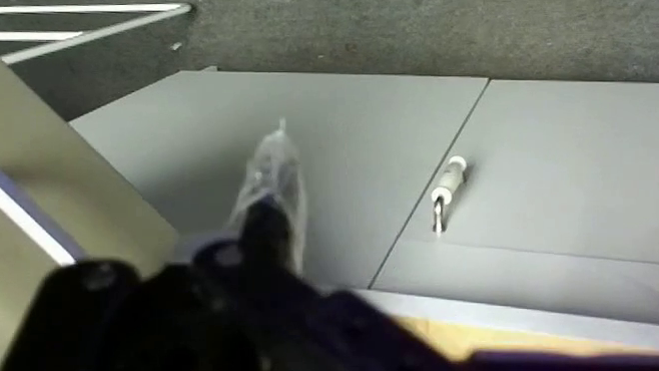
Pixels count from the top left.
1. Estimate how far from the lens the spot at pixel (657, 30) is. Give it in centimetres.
125.3 cm
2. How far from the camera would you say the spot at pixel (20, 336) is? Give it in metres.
0.098 m
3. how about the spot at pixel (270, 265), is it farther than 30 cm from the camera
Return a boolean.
false
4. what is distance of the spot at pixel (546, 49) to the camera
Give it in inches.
52.4 in
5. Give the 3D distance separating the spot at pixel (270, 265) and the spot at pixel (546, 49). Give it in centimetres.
130.8 cm
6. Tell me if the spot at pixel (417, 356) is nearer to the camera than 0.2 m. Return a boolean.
true
